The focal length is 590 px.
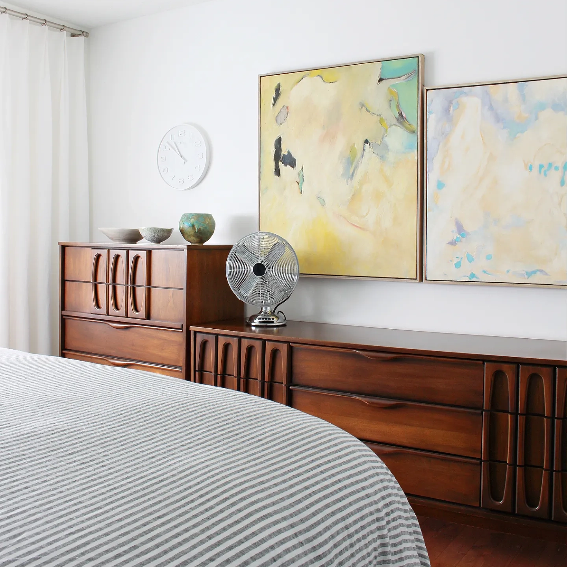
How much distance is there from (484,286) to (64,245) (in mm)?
2370

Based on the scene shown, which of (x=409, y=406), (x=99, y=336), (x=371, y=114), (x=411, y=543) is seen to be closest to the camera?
(x=411, y=543)

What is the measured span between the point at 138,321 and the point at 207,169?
3.19 feet

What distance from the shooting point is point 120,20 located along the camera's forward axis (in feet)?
12.3

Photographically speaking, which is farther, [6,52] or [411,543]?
[6,52]

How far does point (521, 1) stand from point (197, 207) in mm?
1961

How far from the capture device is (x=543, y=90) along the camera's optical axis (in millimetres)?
2449

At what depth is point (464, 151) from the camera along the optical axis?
2.62 meters

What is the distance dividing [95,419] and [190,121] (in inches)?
105

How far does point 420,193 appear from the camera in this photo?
2723 mm

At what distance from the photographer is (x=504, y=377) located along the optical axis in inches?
84.7

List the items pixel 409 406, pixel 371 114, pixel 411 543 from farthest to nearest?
1. pixel 371 114
2. pixel 409 406
3. pixel 411 543

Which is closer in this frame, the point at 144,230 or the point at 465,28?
the point at 465,28

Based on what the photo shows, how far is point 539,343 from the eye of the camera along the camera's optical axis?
2.44 meters

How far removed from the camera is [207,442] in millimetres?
1062

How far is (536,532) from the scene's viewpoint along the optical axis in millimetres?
2221

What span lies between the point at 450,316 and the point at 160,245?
59.5 inches

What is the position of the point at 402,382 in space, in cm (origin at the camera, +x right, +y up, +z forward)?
(48, -40, 235)

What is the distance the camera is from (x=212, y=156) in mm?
3414

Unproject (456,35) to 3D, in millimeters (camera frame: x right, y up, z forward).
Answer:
(784, 1125, 2660)

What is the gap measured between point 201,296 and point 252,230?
50 centimetres

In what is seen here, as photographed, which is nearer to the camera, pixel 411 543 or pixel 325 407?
pixel 411 543

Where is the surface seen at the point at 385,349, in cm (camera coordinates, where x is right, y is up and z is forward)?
(41, -27, 236)
